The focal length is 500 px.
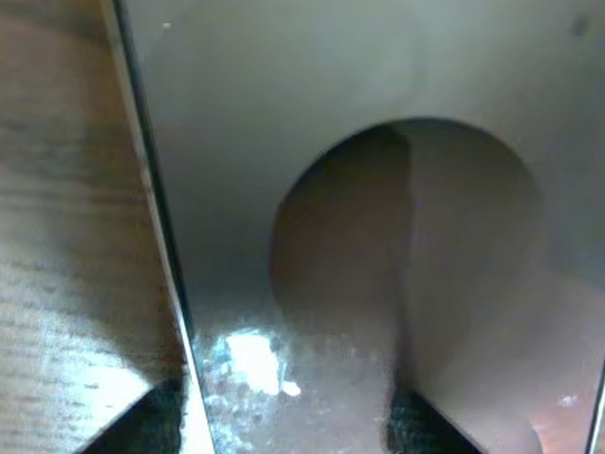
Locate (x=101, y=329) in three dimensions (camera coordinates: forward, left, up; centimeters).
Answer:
(9.1, 3.7, -1.9)

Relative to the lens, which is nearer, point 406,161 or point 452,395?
point 406,161

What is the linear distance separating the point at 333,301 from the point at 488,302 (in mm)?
28

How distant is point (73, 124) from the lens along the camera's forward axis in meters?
0.076

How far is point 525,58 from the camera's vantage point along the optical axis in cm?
7.3

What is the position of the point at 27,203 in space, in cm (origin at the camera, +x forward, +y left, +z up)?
(8.0, 4.5, 0.4)

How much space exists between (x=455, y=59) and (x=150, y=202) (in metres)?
0.051

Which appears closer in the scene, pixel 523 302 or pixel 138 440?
pixel 138 440

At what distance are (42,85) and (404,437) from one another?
3.17 inches

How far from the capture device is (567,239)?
0.086m

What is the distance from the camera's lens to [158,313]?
0.091 m

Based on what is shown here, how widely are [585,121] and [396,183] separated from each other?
0.098ft

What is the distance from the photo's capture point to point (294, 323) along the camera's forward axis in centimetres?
8.7

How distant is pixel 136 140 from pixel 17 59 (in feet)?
0.065

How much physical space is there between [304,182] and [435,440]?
0.043 metres

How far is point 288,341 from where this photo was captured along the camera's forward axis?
0.088 meters

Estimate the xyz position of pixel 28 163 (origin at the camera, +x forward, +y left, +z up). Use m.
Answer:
(0.078, 0.043, 0.010)

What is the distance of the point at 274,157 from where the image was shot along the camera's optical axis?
7.5cm

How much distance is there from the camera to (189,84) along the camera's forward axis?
69mm

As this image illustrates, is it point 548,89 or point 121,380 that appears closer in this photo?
point 548,89

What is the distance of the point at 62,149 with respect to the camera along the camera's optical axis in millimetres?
78
